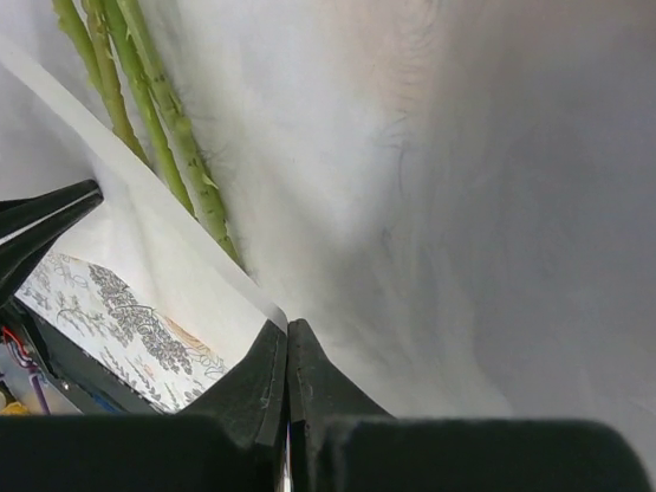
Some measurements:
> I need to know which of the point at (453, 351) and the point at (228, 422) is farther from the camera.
the point at (453, 351)
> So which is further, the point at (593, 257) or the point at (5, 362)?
the point at (5, 362)
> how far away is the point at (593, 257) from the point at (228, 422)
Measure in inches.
2.9 inches
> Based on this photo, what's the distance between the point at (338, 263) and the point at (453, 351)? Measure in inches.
1.5 inches
